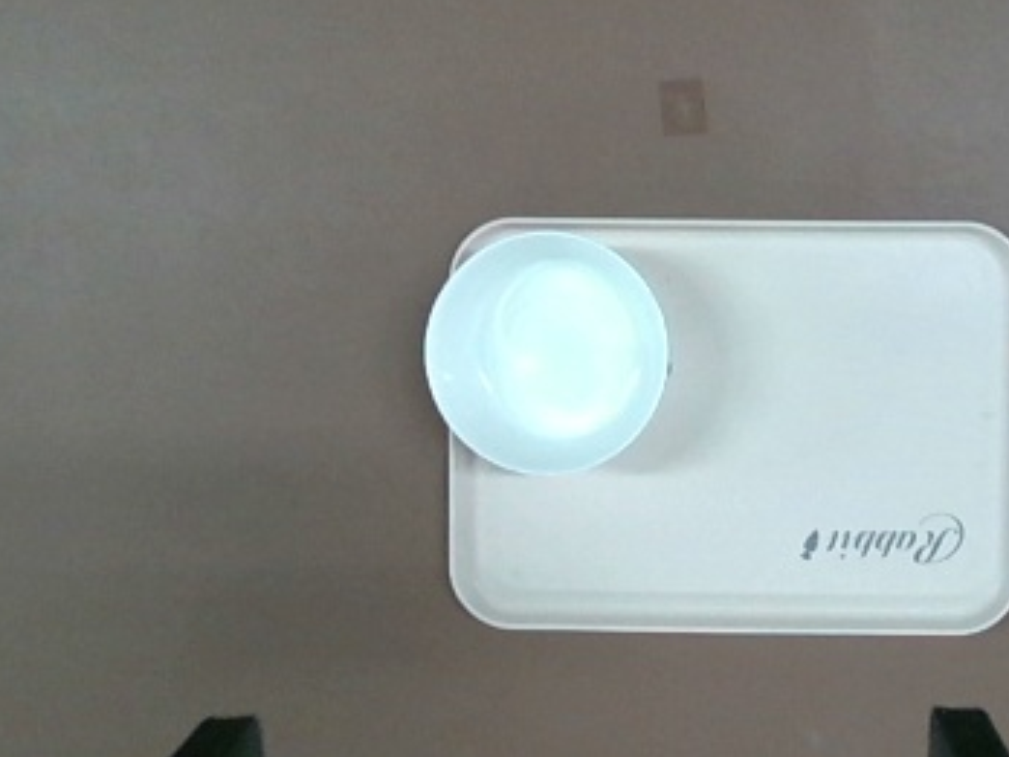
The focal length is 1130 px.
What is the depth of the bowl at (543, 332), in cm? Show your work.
Real size ~ 12.0 cm
Opposite edges: (424, 353), (668, 353)
Size in pixels = 668 - 424 = 244 px
Depth = focal length * real size / size in pixels = 1130 * 12.0 / 244 = 55.6 cm
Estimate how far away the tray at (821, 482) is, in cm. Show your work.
Real size ~ 21.8 cm
Opposite edges: (736, 629), (741, 223)
Size in pixels = sqrt((741 - 736)**2 + (629 - 223)**2) = 406 px
Depth = focal length * real size / size in pixels = 1130 * 21.8 / 406 = 60.7 cm
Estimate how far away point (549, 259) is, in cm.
57.1
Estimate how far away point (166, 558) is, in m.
0.611
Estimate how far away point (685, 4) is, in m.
0.597
